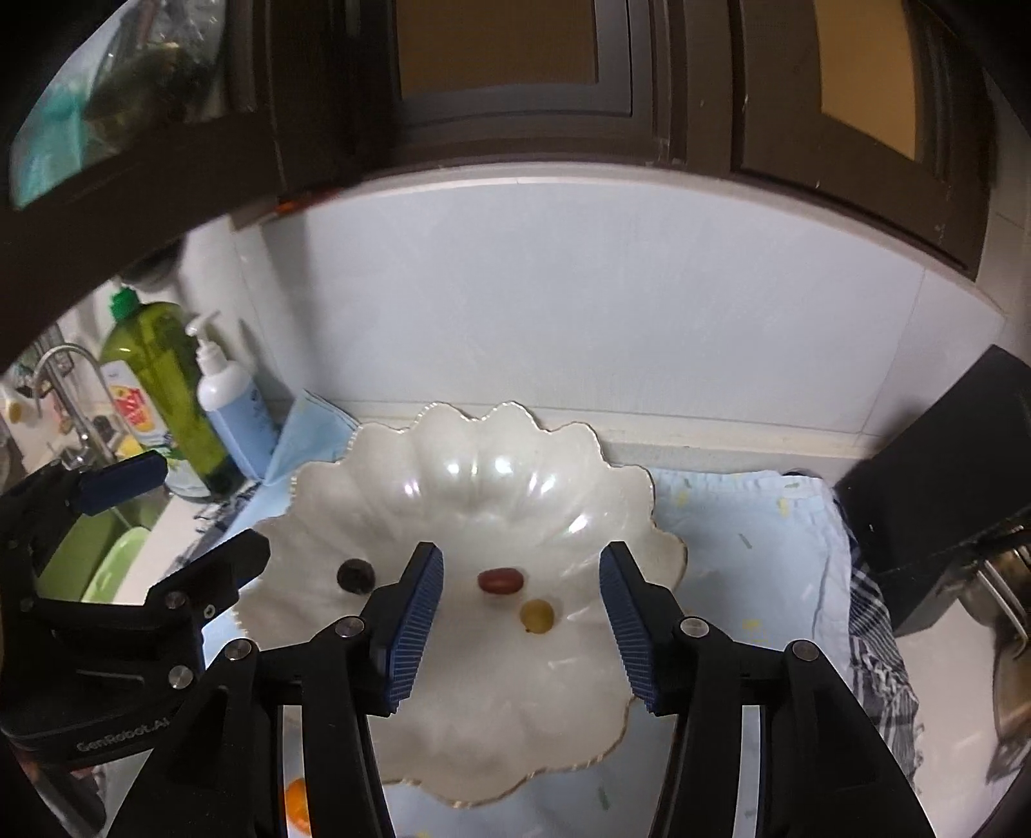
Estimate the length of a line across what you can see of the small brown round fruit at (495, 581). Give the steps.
Real size ~ 3.2 cm
Edge pixels: (477, 581), (524, 581)
Size in the image = 524 - 477 = 47 px
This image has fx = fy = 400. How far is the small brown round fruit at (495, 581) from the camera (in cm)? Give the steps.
Depth = focal length * real size / size in the image = 400 * 3.2 / 47 = 27.2 cm
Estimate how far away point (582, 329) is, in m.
0.282
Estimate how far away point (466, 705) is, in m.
0.205
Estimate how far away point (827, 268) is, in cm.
20.6
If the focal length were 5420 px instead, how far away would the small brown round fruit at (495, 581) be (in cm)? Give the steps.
Depth = focal length * real size / size in the image = 5420 * 3.2 / 47 = 369.0 cm
